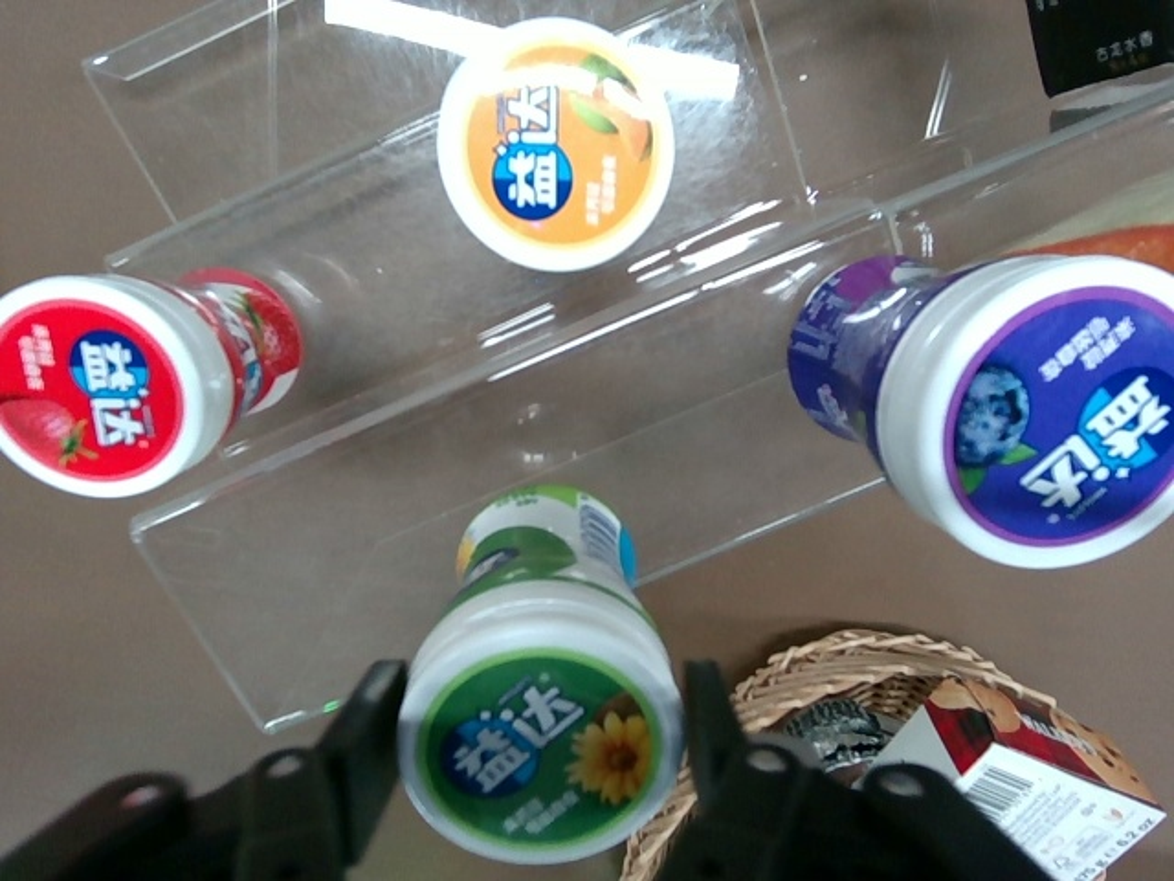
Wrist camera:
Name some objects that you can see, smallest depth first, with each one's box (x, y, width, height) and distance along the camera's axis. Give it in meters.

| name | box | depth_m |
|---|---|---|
| purple labeled gum bottle | [789, 255, 385, 314] | 0.117 |
| red labeled gum bottle | [0, 268, 303, 229] | 0.169 |
| red and white box | [873, 679, 292, 202] | 0.270 |
| clear acrylic display stand | [86, 0, 1088, 730] | 0.313 |
| wicker basket | [622, 630, 433, 251] | 0.335 |

